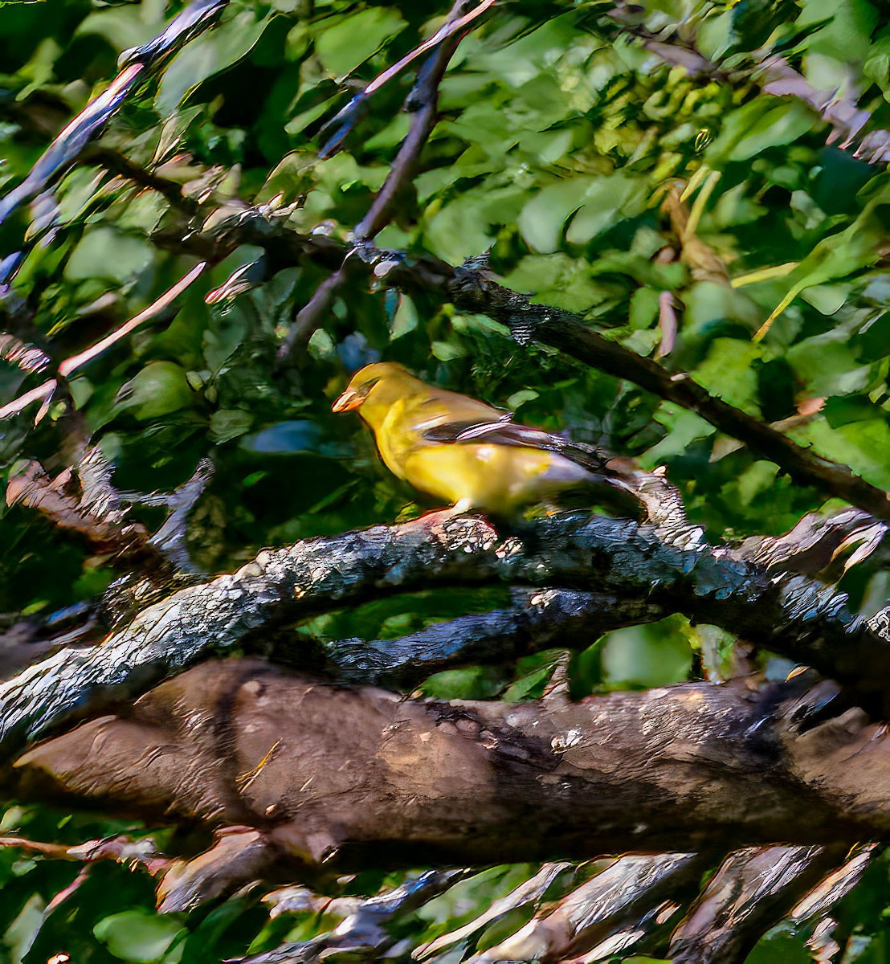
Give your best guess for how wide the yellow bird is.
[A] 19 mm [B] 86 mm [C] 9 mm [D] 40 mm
D
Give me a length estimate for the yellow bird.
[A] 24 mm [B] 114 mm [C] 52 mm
B
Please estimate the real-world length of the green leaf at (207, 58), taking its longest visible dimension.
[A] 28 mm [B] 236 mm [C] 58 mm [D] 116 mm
C
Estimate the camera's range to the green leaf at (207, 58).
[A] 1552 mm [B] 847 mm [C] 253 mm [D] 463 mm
D
